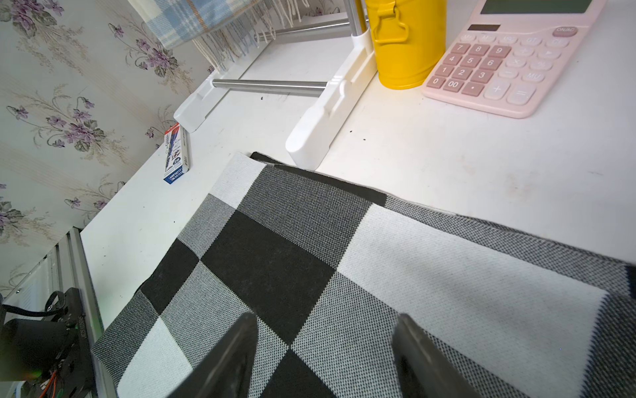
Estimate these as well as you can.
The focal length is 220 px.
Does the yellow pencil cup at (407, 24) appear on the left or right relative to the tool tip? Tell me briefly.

Right!

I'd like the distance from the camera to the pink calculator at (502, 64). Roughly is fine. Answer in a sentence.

I'd say 0.24m.

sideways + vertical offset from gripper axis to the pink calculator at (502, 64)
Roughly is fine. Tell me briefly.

Just 0.20m right and 0.10m up.

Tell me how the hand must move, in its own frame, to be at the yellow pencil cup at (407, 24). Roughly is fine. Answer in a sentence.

Go 0.09m right, 0.14m up and 0.24m forward.

